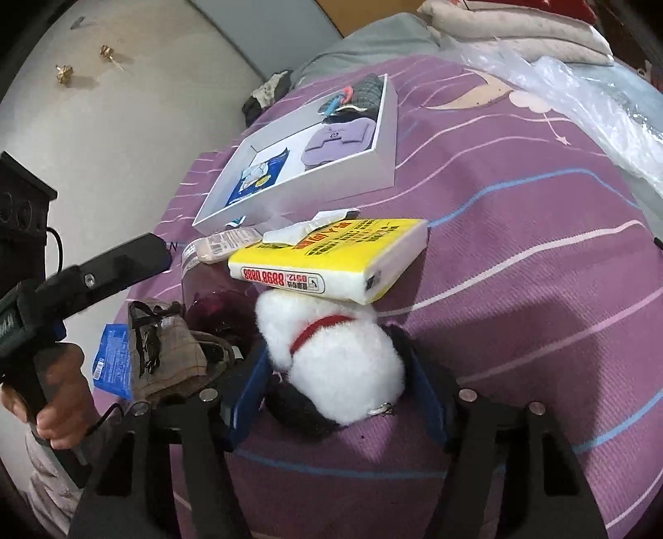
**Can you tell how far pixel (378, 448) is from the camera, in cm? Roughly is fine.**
Around 9 cm.

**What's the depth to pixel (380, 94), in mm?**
Around 212 mm.

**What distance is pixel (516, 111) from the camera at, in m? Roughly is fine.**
Around 0.14 m.

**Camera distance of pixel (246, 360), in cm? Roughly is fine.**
Around 9 cm.

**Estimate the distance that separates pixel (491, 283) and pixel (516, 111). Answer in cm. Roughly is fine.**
Around 17 cm.

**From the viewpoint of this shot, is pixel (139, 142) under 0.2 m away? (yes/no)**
No.

